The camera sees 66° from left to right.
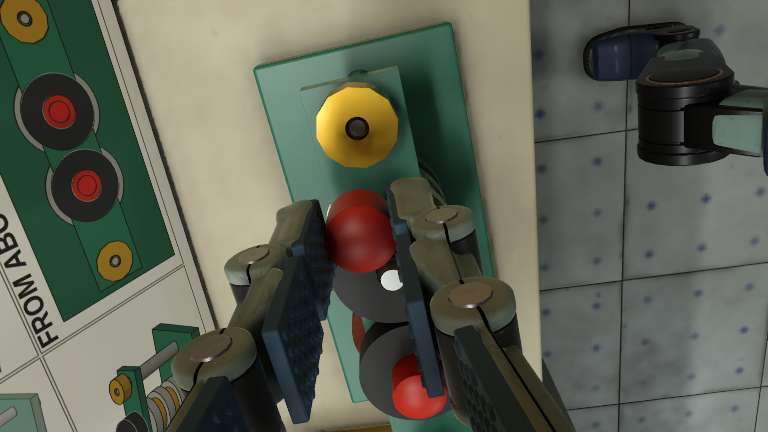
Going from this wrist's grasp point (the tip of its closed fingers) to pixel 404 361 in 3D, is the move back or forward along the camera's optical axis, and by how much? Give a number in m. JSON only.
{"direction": "forward", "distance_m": 0.079}

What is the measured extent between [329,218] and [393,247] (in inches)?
0.84

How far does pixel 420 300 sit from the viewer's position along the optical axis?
0.380 feet

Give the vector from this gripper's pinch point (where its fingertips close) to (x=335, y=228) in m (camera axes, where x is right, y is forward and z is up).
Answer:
(-0.007, 0.006, 0.007)

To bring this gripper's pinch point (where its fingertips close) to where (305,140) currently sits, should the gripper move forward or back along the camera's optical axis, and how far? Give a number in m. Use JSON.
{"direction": "forward", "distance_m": 0.135}

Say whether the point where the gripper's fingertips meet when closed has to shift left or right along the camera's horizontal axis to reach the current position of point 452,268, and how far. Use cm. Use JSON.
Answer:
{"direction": "right", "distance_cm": 2.2}

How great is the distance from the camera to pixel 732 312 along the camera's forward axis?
1.308 metres

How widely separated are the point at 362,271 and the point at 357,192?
0.025 metres

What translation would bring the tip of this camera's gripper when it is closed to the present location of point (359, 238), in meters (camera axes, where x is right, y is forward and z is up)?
(0.000, 0.006, 0.004)

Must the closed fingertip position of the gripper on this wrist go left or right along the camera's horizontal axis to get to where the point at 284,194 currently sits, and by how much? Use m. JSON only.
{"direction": "left", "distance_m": 0.049}

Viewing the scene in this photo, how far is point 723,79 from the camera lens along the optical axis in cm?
62.5

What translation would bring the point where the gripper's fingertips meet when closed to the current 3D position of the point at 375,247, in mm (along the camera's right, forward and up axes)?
(4, 7, 1)

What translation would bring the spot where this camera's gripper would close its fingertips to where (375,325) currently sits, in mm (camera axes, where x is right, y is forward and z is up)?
(3, 90, -37)

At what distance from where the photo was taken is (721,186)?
1.196 meters

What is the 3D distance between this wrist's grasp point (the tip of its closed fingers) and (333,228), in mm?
12

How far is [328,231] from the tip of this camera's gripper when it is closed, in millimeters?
14

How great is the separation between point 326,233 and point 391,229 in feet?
0.064

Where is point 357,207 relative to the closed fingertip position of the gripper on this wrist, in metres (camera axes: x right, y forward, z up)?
(-0.001, 0.006, 0.013)

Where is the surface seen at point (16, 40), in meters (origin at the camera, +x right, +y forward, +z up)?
(-0.155, 0.251, 0.074)

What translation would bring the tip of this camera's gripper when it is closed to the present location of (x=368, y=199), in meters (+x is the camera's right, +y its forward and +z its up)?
(0.002, 0.012, 0.016)
